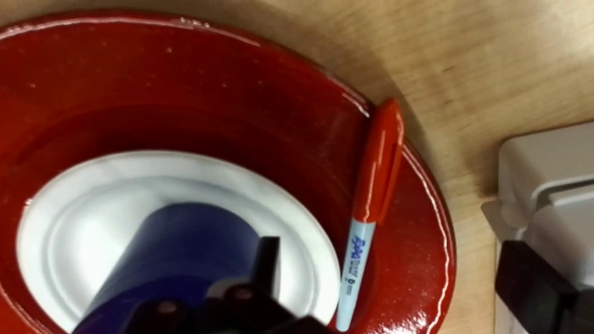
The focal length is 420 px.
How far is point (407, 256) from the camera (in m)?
0.193
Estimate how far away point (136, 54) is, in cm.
14.1
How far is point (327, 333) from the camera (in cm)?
9.3
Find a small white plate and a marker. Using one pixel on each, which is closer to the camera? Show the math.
Small white plate: pixel (85, 213), depth ≈ 18.7 cm
Marker: pixel (381, 157), depth ≈ 15.3 cm
Compare the depths: 15.3 < 18.7
Closer: marker
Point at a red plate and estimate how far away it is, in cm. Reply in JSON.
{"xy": [75, 87], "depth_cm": 14.9}
